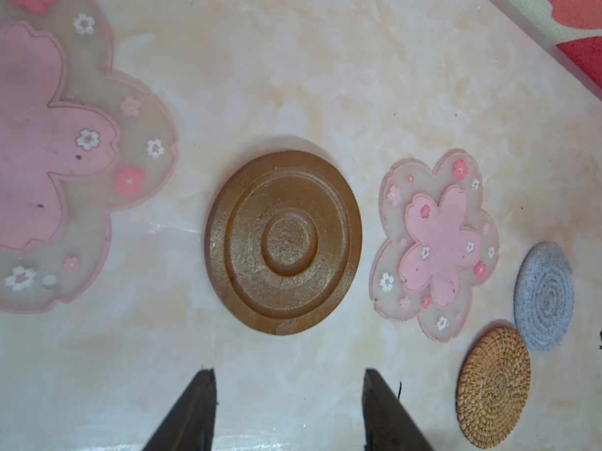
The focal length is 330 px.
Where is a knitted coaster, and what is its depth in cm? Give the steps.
Pixel: (544, 282)
Endpoints: (544, 242), (544, 351)
Apparent span = 351 - 242 = 109 px
Physical span ≈ 11.0 cm
Distance = focal length * physical span / apparent span = 330 * 11.0 / 109 = 33.3 cm
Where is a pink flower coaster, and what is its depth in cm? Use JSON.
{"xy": [439, 256], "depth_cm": 28.4}
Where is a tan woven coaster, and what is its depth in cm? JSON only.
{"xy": [494, 375], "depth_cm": 31.8}
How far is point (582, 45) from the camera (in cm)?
39.0
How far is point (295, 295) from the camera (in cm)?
21.6
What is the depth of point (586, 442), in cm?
41.1
